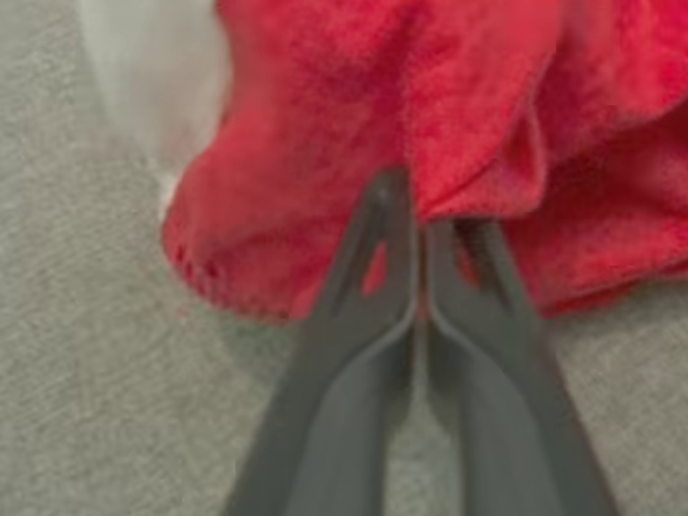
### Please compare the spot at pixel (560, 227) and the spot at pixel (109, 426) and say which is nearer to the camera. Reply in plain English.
Of the spot at pixel (560, 227) and the spot at pixel (109, 426), the one in front from the camera's view is the spot at pixel (560, 227).

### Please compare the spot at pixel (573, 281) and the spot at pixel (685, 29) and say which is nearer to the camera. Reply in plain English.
Of the spot at pixel (573, 281) and the spot at pixel (685, 29), the one in front from the camera's view is the spot at pixel (685, 29).

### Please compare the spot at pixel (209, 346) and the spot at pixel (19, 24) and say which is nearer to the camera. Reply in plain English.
Of the spot at pixel (209, 346) and the spot at pixel (19, 24), the one in front from the camera's view is the spot at pixel (209, 346).

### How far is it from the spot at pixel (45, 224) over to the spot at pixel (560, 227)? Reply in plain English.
distance from the spot at pixel (45, 224) to the spot at pixel (560, 227) is roughly 0.122 m

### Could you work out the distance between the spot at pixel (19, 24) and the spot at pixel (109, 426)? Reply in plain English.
distance from the spot at pixel (19, 24) to the spot at pixel (109, 426) is roughly 0.141 m

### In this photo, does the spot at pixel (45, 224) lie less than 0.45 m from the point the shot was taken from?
yes

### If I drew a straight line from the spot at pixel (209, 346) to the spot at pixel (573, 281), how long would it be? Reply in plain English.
The estimated distance from the spot at pixel (573, 281) to the spot at pixel (209, 346) is 0.075 m.

